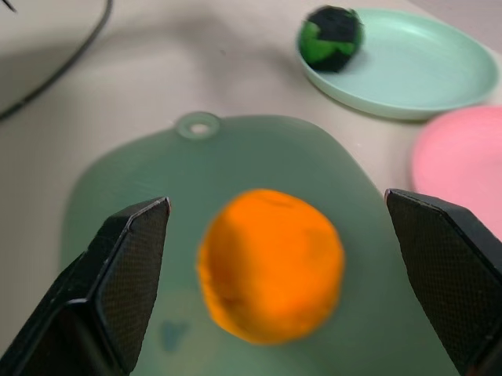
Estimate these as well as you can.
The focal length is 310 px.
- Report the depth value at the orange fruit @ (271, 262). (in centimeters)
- Roughly 13.0 centimeters.
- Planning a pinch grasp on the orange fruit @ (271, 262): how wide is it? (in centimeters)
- It's about 7.1 centimeters across.
